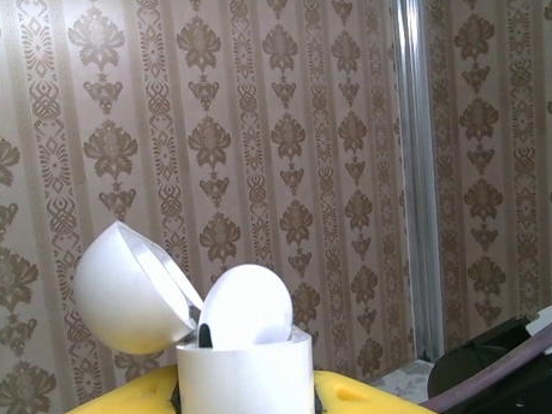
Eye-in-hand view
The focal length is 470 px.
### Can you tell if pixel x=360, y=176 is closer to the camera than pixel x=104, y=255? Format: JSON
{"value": false}

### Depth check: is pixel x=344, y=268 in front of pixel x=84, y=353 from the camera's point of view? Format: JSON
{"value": false}

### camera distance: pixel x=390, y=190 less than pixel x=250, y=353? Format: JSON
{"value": false}

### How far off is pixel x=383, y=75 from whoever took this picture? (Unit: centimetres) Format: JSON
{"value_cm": 87.1}

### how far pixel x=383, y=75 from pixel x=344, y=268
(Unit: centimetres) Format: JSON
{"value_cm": 35.7}

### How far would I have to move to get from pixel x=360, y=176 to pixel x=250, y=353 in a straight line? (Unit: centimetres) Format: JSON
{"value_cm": 79.2}

